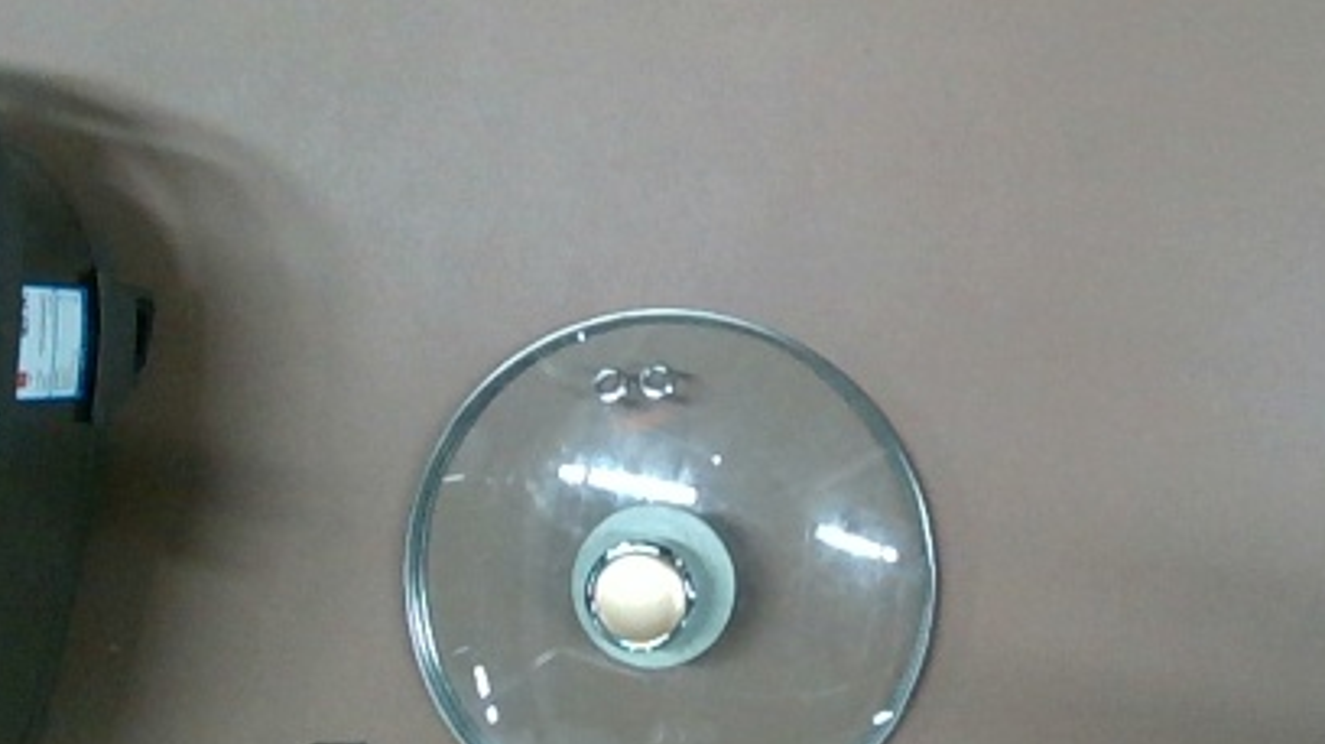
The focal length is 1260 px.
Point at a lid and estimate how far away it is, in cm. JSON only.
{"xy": [784, 664], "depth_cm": 56.8}
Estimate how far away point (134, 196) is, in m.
0.587
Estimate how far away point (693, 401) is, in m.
0.572
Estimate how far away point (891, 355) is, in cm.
56.8
